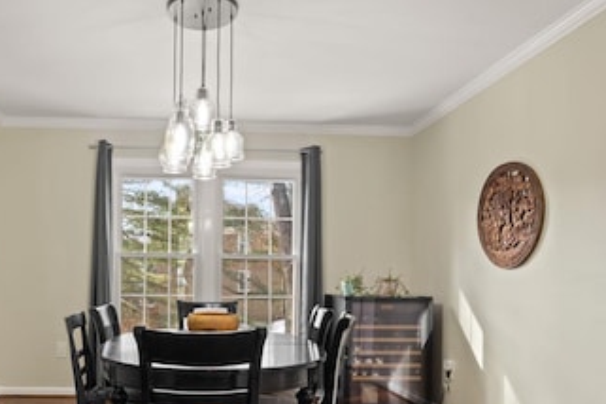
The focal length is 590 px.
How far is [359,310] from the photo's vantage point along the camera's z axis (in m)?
4.79

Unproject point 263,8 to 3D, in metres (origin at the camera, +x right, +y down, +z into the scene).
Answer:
(-0.23, -0.99, 3.25)

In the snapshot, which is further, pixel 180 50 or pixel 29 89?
pixel 29 89

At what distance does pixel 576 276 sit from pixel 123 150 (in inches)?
148

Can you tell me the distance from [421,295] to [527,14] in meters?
2.68

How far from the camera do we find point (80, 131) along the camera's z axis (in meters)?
5.27

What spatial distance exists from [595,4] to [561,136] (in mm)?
663

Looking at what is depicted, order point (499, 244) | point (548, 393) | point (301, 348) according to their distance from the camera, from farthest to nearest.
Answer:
point (499, 244) → point (548, 393) → point (301, 348)

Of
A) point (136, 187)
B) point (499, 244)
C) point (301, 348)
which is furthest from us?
point (136, 187)

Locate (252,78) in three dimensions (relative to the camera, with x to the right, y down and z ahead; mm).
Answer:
(-386, -860, 4332)

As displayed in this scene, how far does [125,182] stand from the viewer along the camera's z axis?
5387 mm

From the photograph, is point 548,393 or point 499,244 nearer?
point 548,393

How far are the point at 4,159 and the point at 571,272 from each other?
14.9ft

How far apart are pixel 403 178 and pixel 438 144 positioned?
64 centimetres

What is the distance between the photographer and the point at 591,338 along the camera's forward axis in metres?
3.16

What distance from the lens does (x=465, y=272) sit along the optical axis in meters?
4.68

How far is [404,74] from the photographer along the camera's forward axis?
173 inches

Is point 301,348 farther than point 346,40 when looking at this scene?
No

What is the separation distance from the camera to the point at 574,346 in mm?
3289

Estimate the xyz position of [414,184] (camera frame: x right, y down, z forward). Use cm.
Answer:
(100, -14, 577)

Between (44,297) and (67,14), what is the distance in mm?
2805

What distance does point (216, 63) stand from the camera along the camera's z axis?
3.97m

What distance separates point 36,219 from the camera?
508 centimetres
